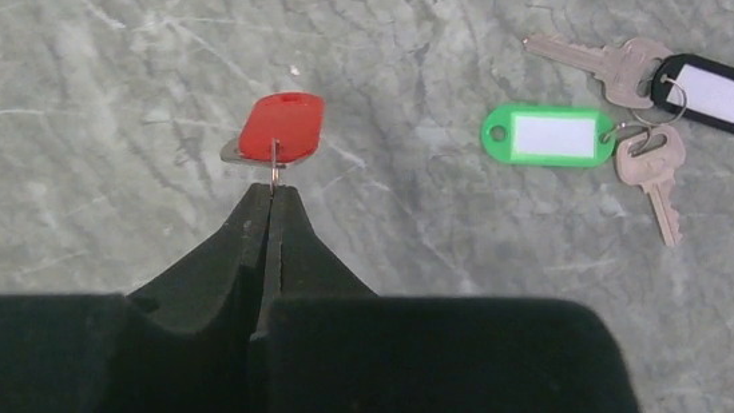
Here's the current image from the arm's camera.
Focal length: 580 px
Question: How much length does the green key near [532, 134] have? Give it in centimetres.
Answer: 4.9 cm

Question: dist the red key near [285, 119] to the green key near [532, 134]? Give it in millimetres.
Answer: 106 mm

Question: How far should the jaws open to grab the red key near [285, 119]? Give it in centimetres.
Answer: 2.0 cm

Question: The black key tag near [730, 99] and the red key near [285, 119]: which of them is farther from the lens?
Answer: The black key tag

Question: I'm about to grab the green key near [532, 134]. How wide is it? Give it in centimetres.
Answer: 2.1 cm

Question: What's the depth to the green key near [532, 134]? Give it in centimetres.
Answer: 21.5 cm

